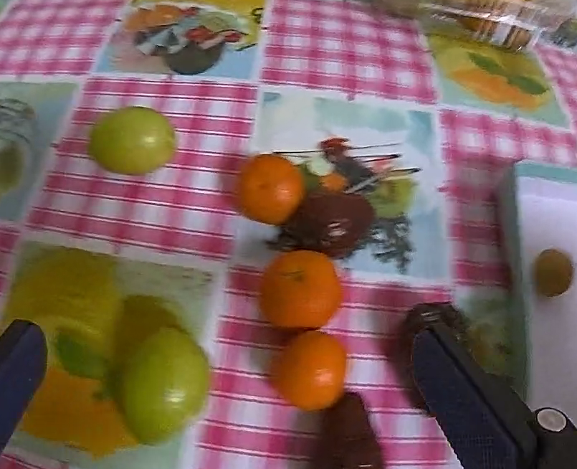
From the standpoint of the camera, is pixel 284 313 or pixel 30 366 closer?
pixel 30 366

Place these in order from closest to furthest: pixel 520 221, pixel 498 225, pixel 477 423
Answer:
pixel 477 423 → pixel 520 221 → pixel 498 225

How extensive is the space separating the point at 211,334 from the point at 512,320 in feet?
0.517

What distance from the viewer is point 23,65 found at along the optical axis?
27.6 centimetres

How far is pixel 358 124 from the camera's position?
26.9 centimetres

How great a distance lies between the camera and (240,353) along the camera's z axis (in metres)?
0.206

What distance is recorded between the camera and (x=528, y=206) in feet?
0.822

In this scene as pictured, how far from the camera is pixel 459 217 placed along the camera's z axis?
0.249 metres

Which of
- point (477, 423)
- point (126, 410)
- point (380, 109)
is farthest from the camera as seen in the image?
point (380, 109)

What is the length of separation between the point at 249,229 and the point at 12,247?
0.137m

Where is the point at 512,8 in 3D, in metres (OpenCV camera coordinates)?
(0.184, -0.169, 0.282)

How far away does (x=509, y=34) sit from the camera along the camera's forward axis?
1.016 ft

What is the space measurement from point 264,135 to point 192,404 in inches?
6.38

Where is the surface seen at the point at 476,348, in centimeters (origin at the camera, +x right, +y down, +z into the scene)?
(10.1, 6.2, 21.5)

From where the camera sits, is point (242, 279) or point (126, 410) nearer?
point (126, 410)

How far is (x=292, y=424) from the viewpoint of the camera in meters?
0.193

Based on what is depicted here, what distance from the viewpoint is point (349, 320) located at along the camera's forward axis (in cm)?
21.8

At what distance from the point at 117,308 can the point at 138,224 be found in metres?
0.049

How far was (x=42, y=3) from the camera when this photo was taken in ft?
1.015

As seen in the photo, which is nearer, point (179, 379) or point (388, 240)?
point (179, 379)

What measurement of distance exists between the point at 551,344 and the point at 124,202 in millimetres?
258

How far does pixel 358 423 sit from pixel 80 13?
0.355 metres

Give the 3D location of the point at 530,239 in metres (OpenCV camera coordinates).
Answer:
(0.149, 0.006, 0.241)
